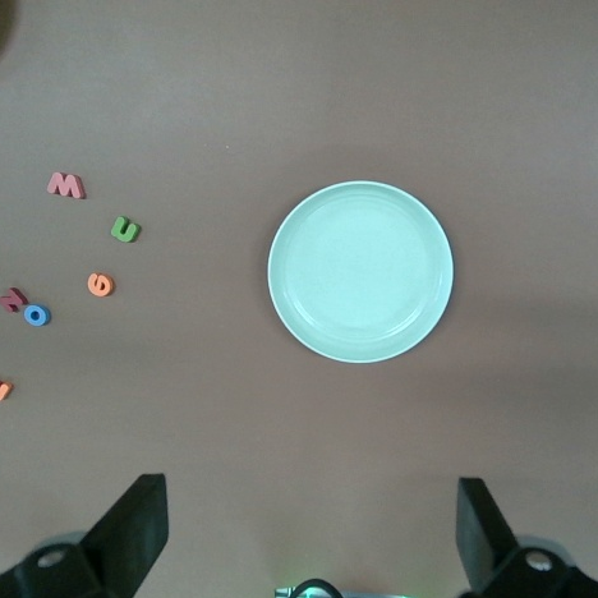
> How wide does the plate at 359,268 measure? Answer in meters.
Around 0.198 m across.
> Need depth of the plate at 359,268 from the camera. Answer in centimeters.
I'd estimate 55.0 cm.
